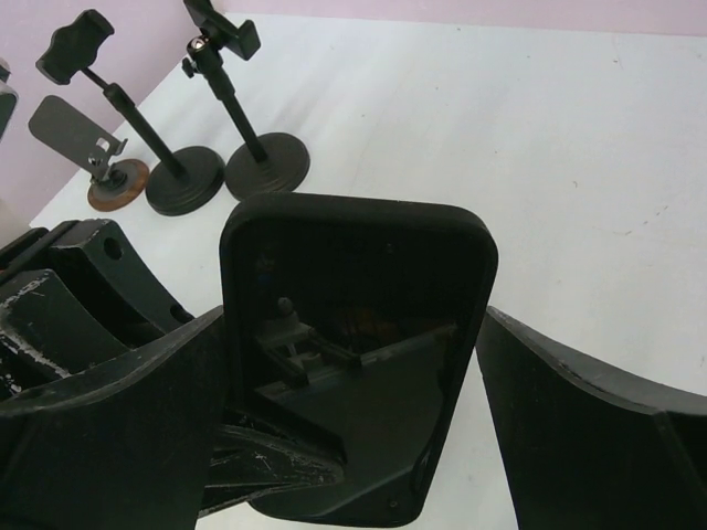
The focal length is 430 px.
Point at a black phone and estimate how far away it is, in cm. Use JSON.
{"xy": [357, 297], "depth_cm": 12.5}
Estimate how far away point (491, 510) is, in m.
0.315
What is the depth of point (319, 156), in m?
0.551
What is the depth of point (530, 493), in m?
0.103
